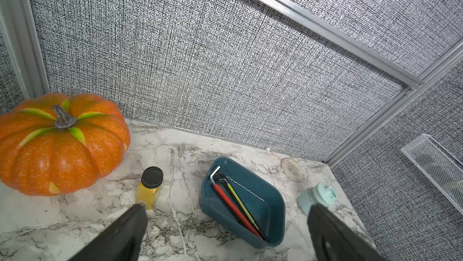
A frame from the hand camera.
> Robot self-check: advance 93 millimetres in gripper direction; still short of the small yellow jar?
Yes.
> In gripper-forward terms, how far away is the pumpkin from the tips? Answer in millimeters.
190
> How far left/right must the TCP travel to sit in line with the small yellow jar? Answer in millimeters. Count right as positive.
-151
